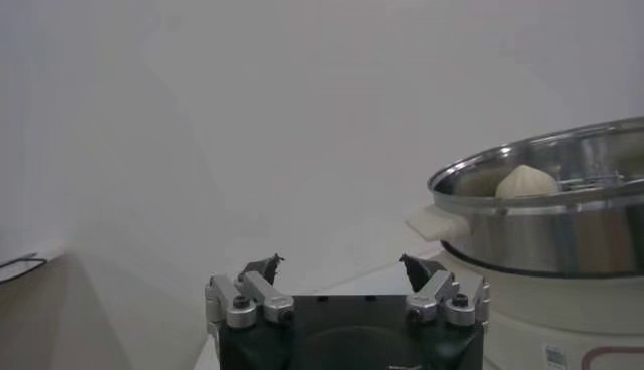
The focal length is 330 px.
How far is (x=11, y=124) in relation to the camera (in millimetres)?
605

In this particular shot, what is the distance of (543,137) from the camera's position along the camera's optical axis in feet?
1.519

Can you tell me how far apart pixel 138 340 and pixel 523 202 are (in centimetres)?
79.3

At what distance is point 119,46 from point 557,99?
90.6 centimetres

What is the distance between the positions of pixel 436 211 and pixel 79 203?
667mm

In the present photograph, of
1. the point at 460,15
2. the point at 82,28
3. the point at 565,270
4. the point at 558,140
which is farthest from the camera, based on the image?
the point at 460,15

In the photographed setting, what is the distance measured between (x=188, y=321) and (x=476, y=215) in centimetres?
66.1

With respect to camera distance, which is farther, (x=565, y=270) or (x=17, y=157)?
(x=17, y=157)

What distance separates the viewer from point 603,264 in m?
0.250

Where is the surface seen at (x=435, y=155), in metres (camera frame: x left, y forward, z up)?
(-0.243, 0.719, 0.068)

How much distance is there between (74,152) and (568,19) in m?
1.039

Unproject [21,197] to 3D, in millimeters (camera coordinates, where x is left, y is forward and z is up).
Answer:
(581, 631, -21)

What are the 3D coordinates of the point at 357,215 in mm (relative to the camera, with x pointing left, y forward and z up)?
(-75, 723, -63)

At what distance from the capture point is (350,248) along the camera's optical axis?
0.736m

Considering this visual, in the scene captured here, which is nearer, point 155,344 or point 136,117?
point 136,117

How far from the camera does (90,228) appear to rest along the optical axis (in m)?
0.658

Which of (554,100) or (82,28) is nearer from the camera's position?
(82,28)

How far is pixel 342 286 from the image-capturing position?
721 mm

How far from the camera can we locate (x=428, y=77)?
686 mm

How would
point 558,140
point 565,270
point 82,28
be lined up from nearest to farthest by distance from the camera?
point 565,270 → point 558,140 → point 82,28

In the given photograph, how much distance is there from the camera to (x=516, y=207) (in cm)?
27.5

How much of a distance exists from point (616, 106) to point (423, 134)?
1.496 ft

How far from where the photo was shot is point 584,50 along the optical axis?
0.711m
